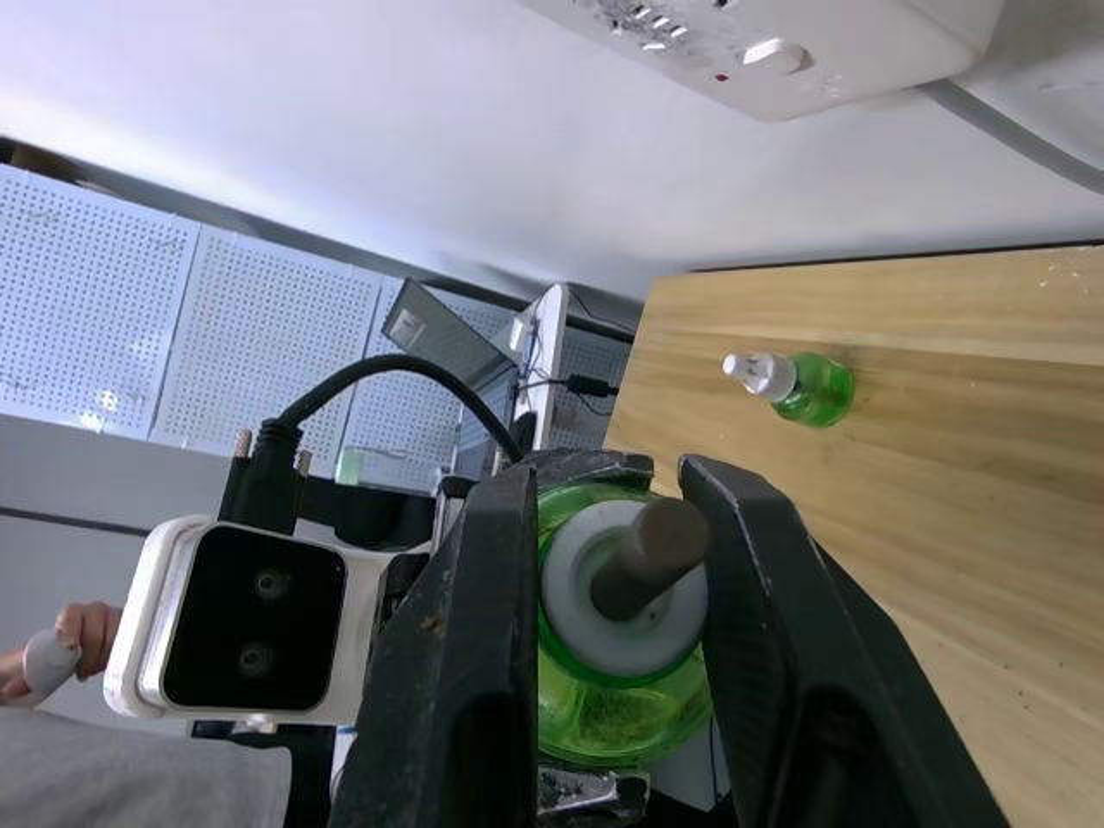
i wonder if the bottle near (806,387) is wider than 1.9 cm -> yes
What's the depth to the bottle near (806,387), in centimeters? -> 40
Give me the longest visible dimension of the bottle near (806,387). I need it in centimeters. -> 6
